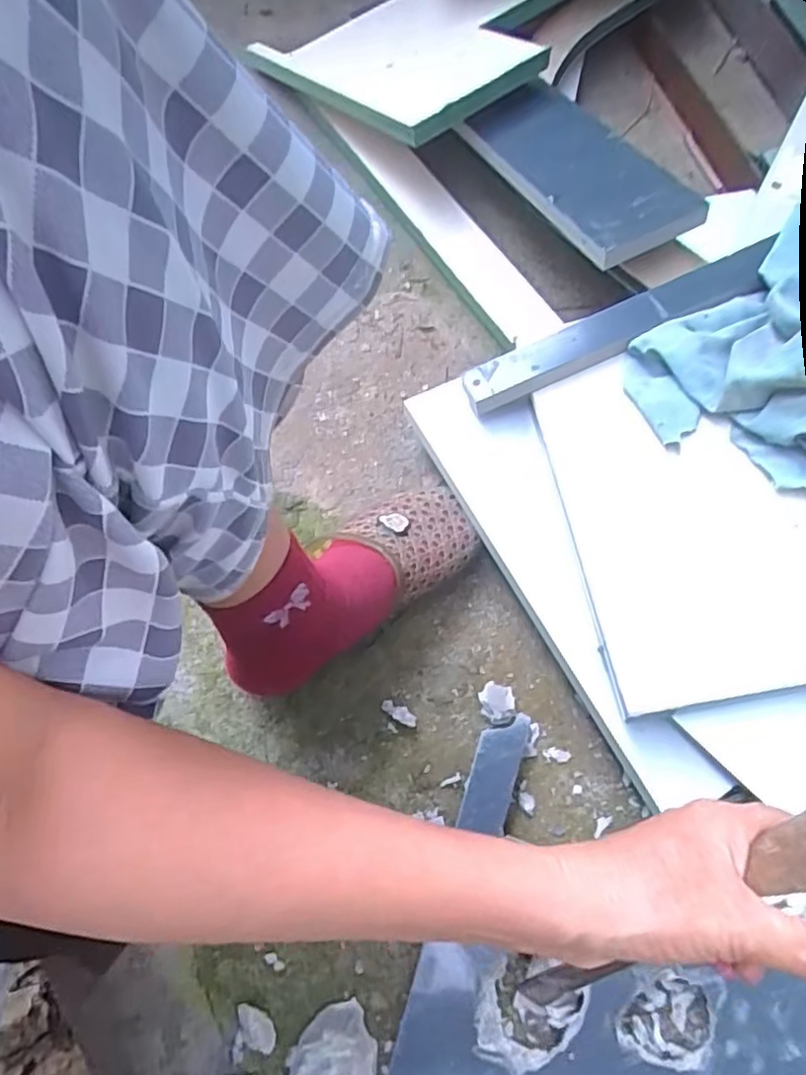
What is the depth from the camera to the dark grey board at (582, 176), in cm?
57.3
